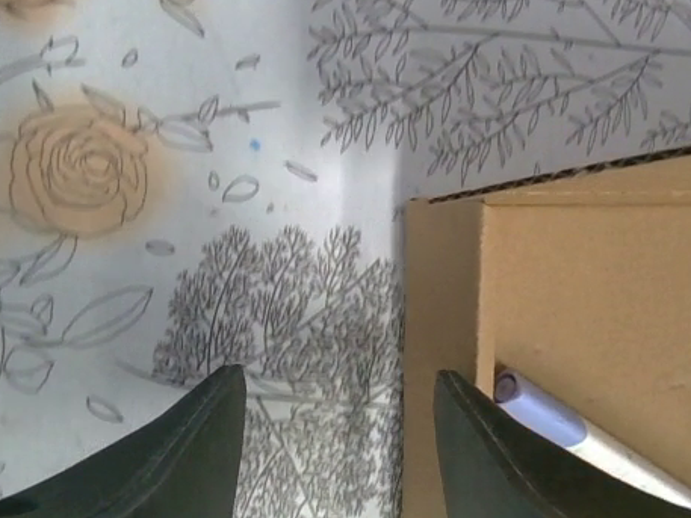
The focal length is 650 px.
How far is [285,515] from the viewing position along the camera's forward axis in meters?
0.161

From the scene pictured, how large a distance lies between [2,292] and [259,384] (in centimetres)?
5.9

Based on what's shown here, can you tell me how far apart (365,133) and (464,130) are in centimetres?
2.9

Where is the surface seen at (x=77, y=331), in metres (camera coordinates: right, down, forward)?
(-0.056, 0.015, 0.136)

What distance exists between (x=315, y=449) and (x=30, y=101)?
10.1 centimetres

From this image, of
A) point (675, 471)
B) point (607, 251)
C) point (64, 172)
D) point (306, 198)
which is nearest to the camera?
point (64, 172)

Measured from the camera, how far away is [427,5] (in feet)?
0.539

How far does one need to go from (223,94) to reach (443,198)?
2.26 inches

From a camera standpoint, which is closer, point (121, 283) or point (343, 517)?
point (121, 283)

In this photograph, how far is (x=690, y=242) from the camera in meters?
0.213

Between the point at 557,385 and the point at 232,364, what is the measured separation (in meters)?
0.103

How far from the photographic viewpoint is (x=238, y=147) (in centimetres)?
14.7

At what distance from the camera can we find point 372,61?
0.159m

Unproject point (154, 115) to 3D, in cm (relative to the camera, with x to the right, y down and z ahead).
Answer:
(-4.0, -3.0, 13.9)

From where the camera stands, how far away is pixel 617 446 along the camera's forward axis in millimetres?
201

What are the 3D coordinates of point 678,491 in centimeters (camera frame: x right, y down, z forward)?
(11.5, 8.1, 21.8)

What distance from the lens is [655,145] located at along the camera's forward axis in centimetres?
20.4

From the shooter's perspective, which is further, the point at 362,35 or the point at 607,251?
the point at 607,251

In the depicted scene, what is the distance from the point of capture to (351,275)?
0.533 ft

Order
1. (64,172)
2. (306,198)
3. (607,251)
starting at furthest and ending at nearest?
1. (607,251)
2. (306,198)
3. (64,172)

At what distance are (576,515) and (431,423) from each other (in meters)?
0.094

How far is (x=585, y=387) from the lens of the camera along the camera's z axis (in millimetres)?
200

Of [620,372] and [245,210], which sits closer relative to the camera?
[245,210]
